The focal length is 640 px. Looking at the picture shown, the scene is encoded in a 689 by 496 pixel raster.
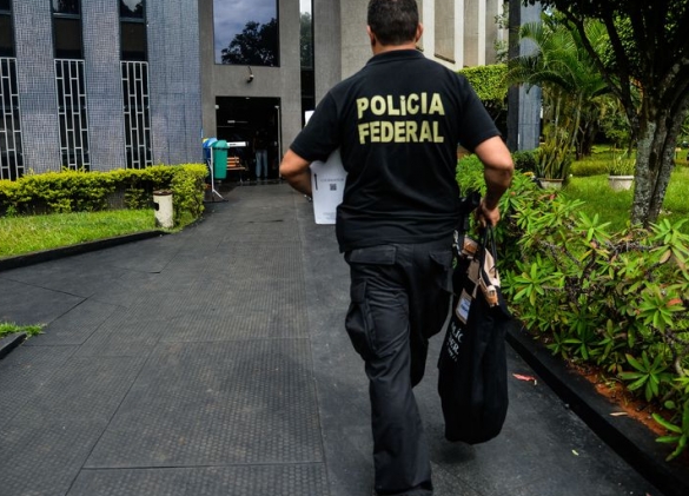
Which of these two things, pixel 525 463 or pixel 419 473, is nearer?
pixel 419 473

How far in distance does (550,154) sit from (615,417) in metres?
10.8

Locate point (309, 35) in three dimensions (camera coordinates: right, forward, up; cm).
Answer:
(-114, 2059, 682)

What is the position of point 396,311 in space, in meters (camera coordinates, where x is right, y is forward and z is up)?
(0.22, 2.73, -0.27)

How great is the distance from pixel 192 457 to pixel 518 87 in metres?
13.0

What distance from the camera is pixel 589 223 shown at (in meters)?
3.93

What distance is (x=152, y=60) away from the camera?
13.1 metres

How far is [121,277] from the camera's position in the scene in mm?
7154

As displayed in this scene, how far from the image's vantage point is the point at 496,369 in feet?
9.54

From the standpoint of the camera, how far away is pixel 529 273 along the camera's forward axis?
437 centimetres

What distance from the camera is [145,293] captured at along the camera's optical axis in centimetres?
642

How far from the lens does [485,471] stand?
3.09 meters

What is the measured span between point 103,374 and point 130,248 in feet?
16.1

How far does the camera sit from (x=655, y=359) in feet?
10.8

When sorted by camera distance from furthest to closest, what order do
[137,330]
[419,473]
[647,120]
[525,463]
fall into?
1. [647,120]
2. [137,330]
3. [525,463]
4. [419,473]

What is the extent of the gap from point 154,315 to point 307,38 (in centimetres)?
1663

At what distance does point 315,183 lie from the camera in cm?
292

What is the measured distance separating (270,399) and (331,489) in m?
1.05

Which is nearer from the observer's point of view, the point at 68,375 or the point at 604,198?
the point at 68,375

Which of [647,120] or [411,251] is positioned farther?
[647,120]

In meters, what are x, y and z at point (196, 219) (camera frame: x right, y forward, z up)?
(-2.67, 11.54, 0.51)

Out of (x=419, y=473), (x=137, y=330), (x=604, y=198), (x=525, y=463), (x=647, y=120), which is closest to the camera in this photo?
(x=419, y=473)

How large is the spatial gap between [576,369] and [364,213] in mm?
2058
